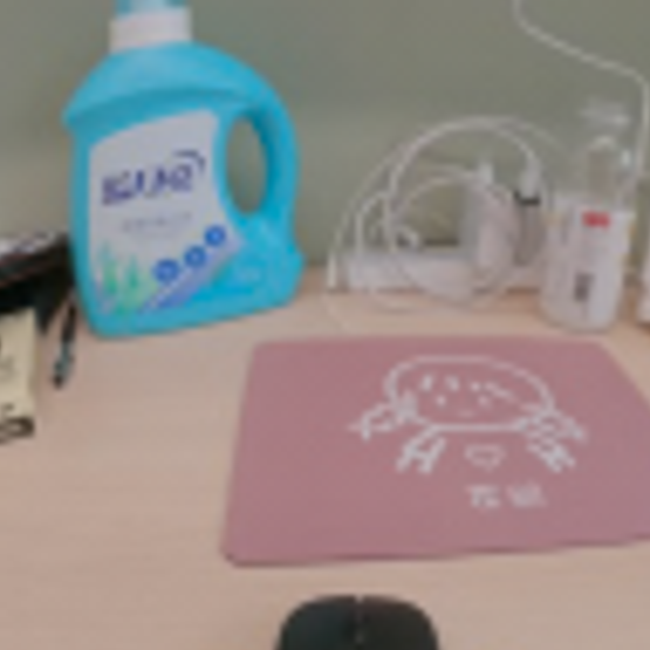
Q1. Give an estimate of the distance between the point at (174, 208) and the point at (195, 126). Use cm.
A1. Close to 6.1 cm.

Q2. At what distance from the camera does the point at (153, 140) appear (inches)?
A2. About 15.6 in from the camera.

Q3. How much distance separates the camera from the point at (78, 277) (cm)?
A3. 43.7 cm, roughly.

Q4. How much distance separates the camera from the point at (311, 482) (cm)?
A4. 29.0 cm from the camera.

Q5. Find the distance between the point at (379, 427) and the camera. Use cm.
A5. It's roughly 33.1 cm from the lens.

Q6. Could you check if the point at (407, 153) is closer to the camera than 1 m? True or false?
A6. True

